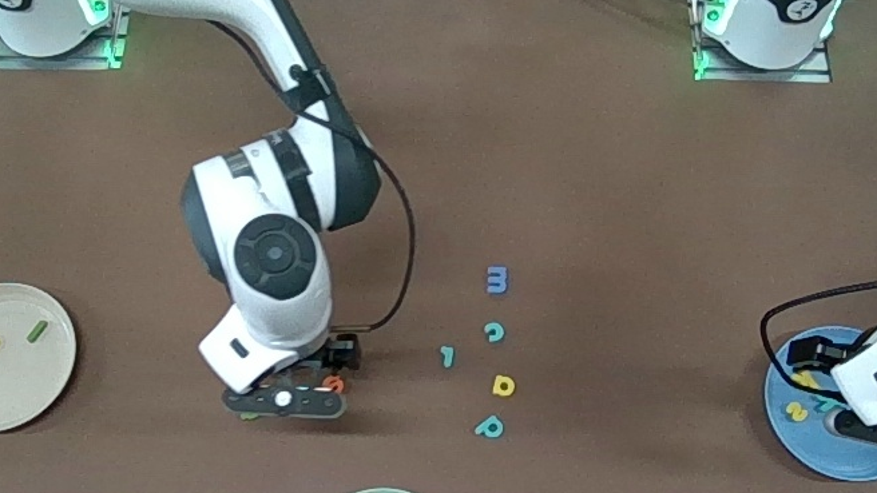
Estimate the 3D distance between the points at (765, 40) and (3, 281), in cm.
108.9
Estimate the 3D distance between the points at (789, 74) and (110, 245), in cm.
99.2
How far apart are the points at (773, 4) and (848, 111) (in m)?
0.196
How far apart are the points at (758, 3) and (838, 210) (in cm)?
30.2
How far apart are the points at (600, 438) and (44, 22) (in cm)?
95.1
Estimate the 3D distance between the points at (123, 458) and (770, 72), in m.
1.044
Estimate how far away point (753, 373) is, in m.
1.113
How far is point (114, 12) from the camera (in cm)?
128.3
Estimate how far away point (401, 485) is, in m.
1.063
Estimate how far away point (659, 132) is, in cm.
122.8
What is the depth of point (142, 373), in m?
1.113
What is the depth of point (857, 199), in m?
1.187
